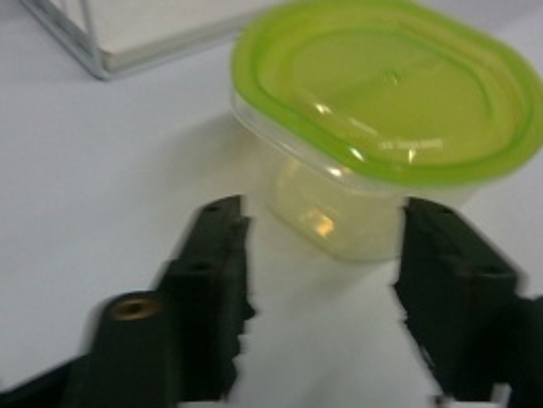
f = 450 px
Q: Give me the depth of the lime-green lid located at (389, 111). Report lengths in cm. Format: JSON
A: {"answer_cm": 14.0}
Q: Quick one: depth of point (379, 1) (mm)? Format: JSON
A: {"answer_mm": 179}
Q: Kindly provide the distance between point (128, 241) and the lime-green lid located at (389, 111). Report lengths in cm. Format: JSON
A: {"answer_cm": 10.2}
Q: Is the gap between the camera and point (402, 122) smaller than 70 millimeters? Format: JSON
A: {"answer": false}
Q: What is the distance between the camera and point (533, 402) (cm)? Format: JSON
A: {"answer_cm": 6.0}
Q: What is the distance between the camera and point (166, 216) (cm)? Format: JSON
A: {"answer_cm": 17.7}
